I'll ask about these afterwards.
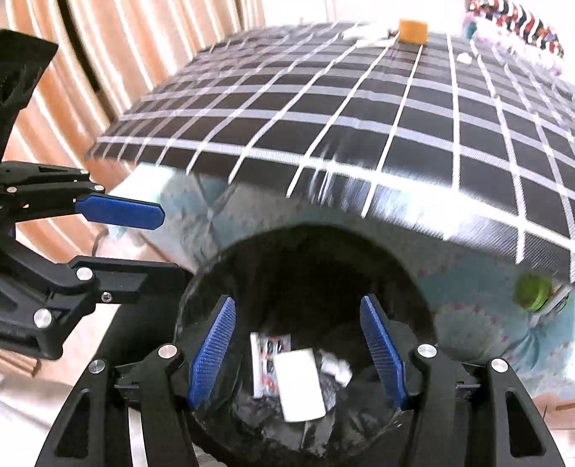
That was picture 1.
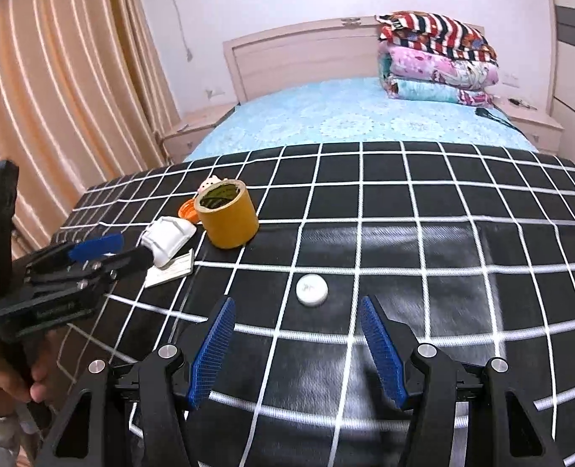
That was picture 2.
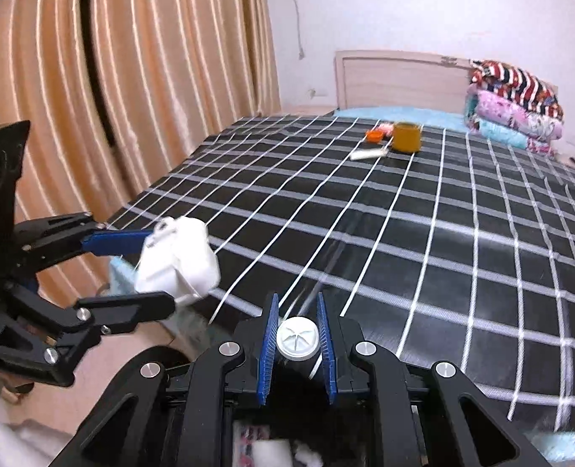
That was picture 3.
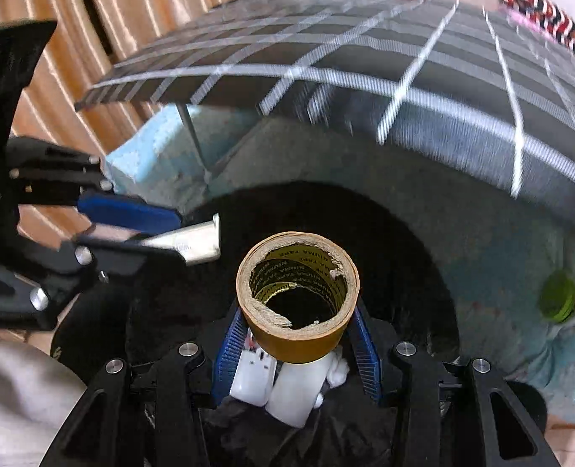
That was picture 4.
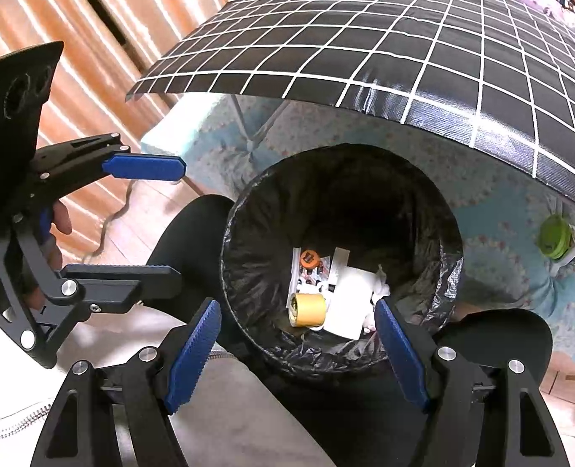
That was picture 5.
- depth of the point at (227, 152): 563 mm
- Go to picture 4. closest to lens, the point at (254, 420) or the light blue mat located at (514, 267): the point at (254, 420)
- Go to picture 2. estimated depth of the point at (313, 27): 1162 mm
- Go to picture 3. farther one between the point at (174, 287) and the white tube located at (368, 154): the white tube located at (368, 154)
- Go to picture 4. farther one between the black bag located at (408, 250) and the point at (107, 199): the black bag located at (408, 250)
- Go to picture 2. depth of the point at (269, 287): 166 mm
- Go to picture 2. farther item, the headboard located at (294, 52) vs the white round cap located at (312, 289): the headboard
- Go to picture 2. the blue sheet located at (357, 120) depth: 896 mm
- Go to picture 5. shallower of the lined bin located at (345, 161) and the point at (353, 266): the lined bin located at (345, 161)
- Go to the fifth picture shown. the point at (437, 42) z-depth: 152 mm
